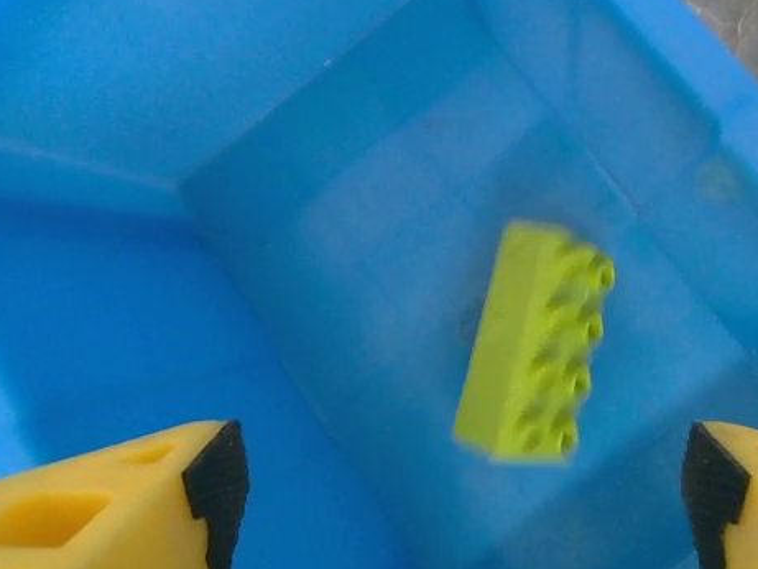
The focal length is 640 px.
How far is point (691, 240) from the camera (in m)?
0.17
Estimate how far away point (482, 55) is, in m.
0.23
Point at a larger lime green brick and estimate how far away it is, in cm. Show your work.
Position in the image: (526, 387)
Edges: (479, 331), (589, 359)
Span in pixels = sqrt((589 - 479)^2 + (359 - 331)^2) = 114 px
Physical span ≈ 3.4 cm
Distance from the camera = focal length * physical span / span in pixels = 640 * 3.4 / 114 = 19.1 cm
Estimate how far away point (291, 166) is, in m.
0.23
